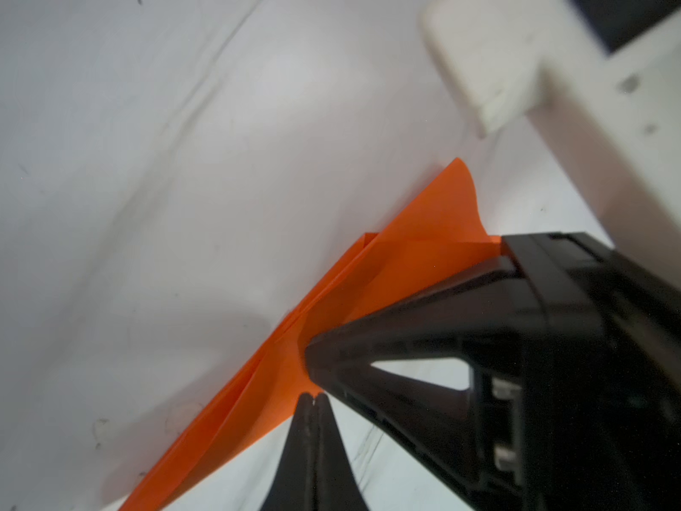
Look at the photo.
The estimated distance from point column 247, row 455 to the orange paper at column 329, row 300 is 6.6 cm.
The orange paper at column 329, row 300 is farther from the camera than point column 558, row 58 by 6.4 cm.
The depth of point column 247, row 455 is 11.3 cm.
